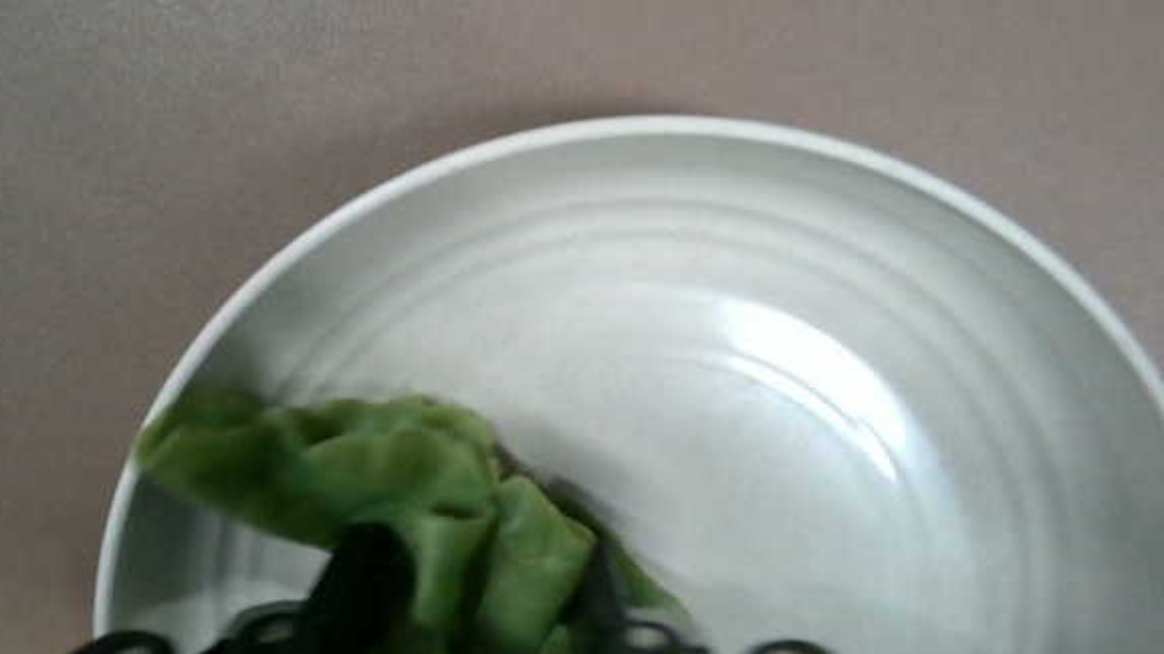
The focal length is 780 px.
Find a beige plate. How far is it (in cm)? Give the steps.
Location: (781, 412)
Endpoints: (660, 577), (853, 148)
Span in pixels = √((853 − 660)² + (577 − 148)²) = 470 px
Actual span ≈ 8.8 cm
Distance from the camera = focal length × actual span ÷ span in pixels = 780 × 8.8 ÷ 470 = 14.6 cm
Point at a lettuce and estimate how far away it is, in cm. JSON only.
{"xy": [378, 493], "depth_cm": 13.3}
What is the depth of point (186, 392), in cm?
13.2
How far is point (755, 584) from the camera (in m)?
0.154
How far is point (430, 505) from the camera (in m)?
0.133
